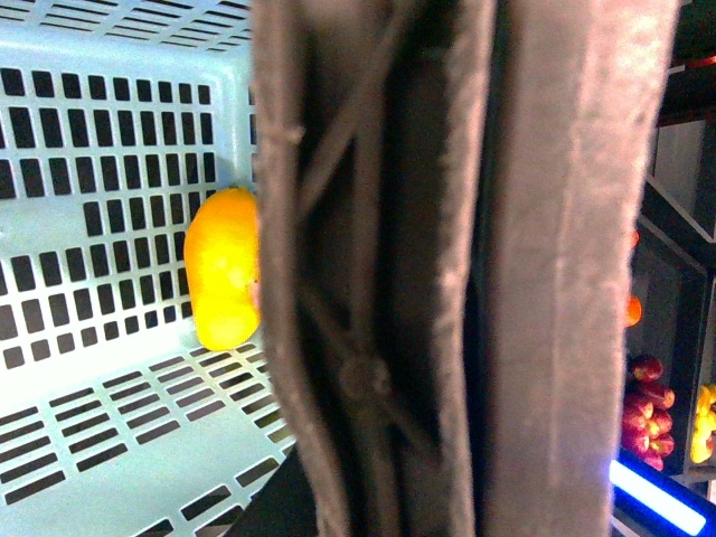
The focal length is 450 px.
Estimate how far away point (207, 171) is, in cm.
31.0
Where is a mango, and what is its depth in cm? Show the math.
Location: (223, 270)
Edge pixels: (220, 190), (223, 350)
Size in the image = sqrt((223 - 220)^2 + (350 - 190)^2) = 160 px
True size: about 10.9 cm
Distance = focal length * true size / size in the image = 450 * 10.9 / 160 = 30.7 cm
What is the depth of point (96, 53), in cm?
24.7
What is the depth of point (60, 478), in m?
0.230
